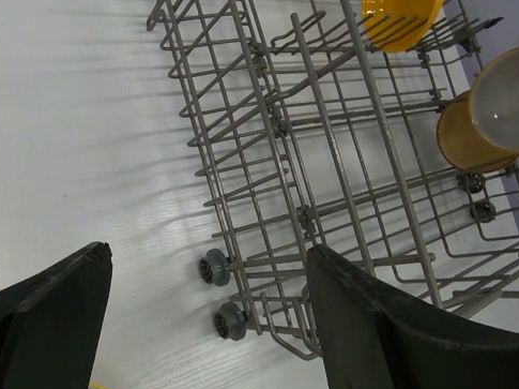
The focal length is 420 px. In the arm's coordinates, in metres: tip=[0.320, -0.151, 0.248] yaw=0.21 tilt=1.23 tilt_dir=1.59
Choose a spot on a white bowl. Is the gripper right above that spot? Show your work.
White bowl: at (515, 94)
Where the gripper would land: (86, 294)
Gap right in the image: about 0.365 m
Gap up in the image: about 0.196 m
Image right, in the arm's axes = (cos(yaw), sin(yaw)) = (cos(0.21), sin(0.21)) = (0.978, 0.208)
Image up, in the arm's axes = (-sin(yaw), cos(yaw)) = (-0.208, 0.978)
Move = gap right * image right + gap up * image up = 0.365 * (0.978, 0.208) + 0.196 * (-0.208, 0.978) = (0.316, 0.268) m
Goal = tip + move = (0.320, -0.151) + (0.316, 0.268) = (0.636, 0.117) m
Distance to move = sqrt(0.316^2 + 0.268^2) = 0.414 m
Lined up (within 0.02 m)? 0.414 >= 0.02, so no
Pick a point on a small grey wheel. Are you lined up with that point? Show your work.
Small grey wheel: at (229, 319)
Where the gripper would land: (86, 294)
Gap right in the image: about 0.122 m
Gap up in the image: about -0.020 m
Image right, in the arm's axes = (cos(yaw), sin(yaw)) = (cos(0.21), sin(0.21)) = (0.978, 0.208)
Image up, in the arm's axes = (-sin(yaw), cos(yaw)) = (-0.208, 0.978)
Move = gap right * image right + gap up * image up = 0.122 * (0.978, 0.208) + (-0.020) * (-0.208, 0.978) = (0.123, 0.006) m
Goal = tip + move = (0.320, -0.151) + (0.123, 0.006) = (0.443, -0.145) m
Distance to move = sqrt(0.123^2 + 0.006^2) = 0.123 m
Lined up (within 0.02 m)? 0.123 >= 0.02, so no
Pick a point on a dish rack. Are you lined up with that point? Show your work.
Dish rack: at (329, 189)
Where the gripper would land: (86, 294)
Gap right in the image: about 0.266 m
Gap up in the image: about 0.132 m
Image right, in the arm's axes = (cos(yaw), sin(yaw)) = (cos(0.21), sin(0.21)) = (0.978, 0.208)
Image up, in the arm's axes = (-sin(yaw), cos(yaw)) = (-0.208, 0.978)
Move = gap right * image right + gap up * image up = 0.266 * (0.978, 0.208) + 0.132 * (-0.208, 0.978) = (0.233, 0.184) m
Goal = tip + move = (0.320, -0.151) + (0.233, 0.184) = (0.553, 0.033) m
Distance to move = sqrt(0.233^2 + 0.184^2) = 0.297 m
Lined up (within 0.02 m)? 0.297 >= 0.02, so no
